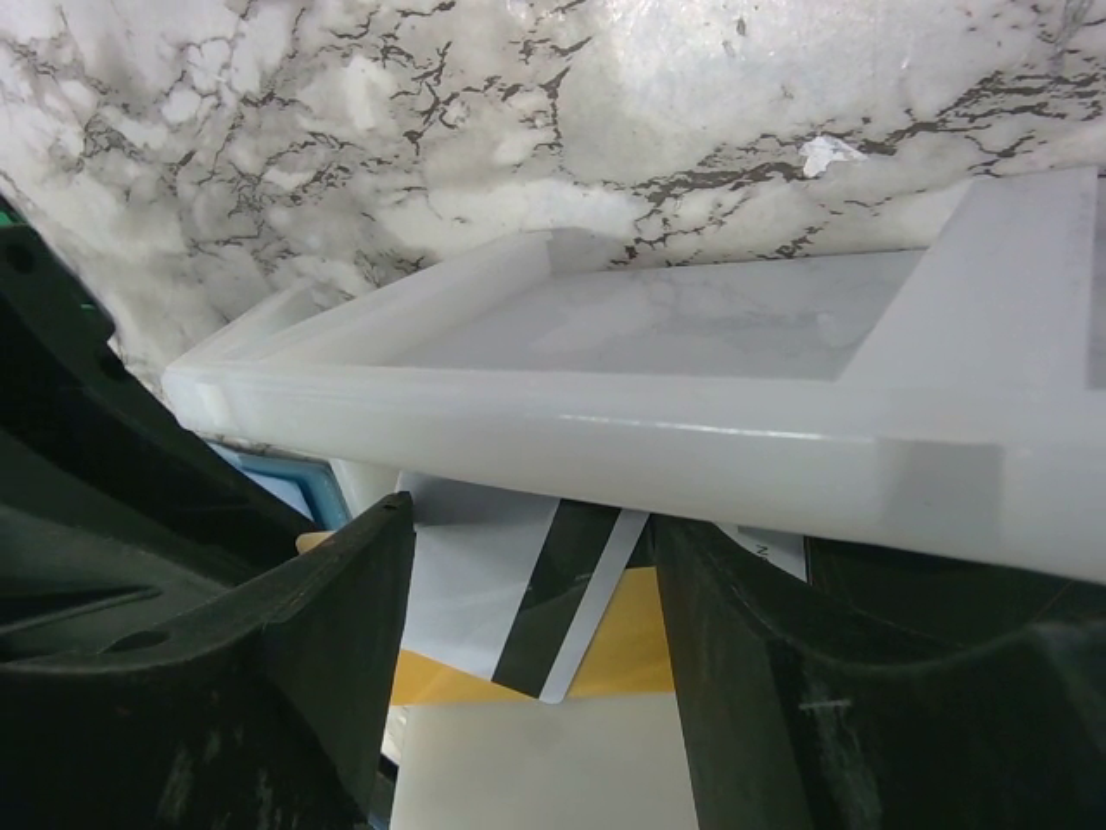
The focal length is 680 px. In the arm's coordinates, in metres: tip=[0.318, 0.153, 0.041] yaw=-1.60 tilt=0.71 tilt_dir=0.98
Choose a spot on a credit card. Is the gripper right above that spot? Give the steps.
Credit card: pixel (502, 588)
Spot straight below the gripper: (531, 508)
Error right in the picture ~ -0.003 m
Error up in the picture ~ -0.020 m
Picture right, in the arm's axes = (cos(yaw), sin(yaw)) = (cos(-1.60), sin(-1.60)) = (-0.029, -1.000)
Picture up, in the arm's axes = (-sin(yaw), cos(yaw)) = (1.000, -0.029)
Move = error right * picture right + error up * picture up = -0.003 * (-0.029, -1.000) + (-0.020) * (1.000, -0.029) = (-0.020, 0.004) m
Goal = tip + move = (0.318, 0.153) + (-0.020, 0.004) = (0.298, 0.157) m
Distance to move = sqrt((-0.020)**2 + 0.004**2) = 0.02040 m
Lined up (within 0.02 m)? 0.02040 >= 0.02, so no
